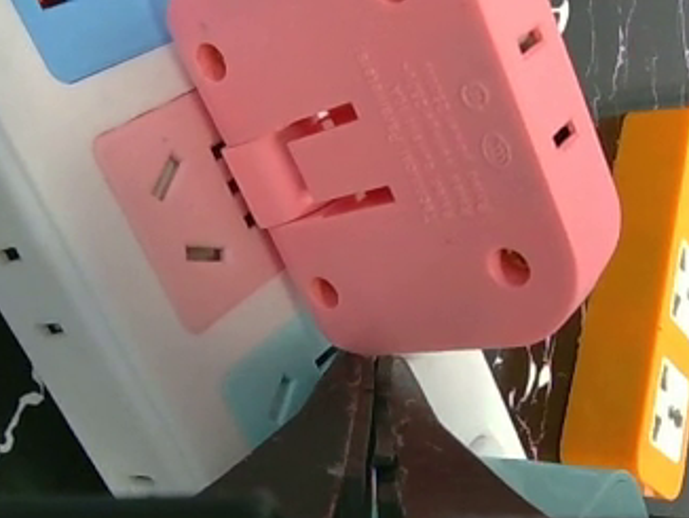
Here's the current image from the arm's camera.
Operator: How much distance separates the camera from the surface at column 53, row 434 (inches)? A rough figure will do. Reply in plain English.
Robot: About 6 in.
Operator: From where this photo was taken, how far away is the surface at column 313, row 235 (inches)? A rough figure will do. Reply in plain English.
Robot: The depth is 5 in.
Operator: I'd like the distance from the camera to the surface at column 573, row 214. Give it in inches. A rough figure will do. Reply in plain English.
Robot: Approximately 4 in.
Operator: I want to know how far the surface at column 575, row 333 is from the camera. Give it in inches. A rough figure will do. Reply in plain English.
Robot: Around 12 in.
